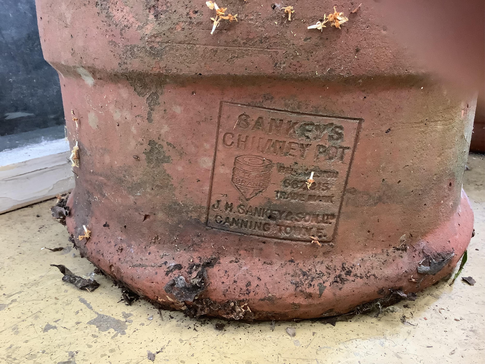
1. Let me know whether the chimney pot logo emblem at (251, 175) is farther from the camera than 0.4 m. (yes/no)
No.
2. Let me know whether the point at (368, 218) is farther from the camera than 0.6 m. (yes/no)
No.
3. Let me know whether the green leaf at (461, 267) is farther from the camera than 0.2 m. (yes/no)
Yes.
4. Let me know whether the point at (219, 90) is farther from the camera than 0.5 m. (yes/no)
No.
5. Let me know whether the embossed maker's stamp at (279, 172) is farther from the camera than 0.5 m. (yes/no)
No.
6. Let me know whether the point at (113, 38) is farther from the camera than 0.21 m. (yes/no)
Yes.
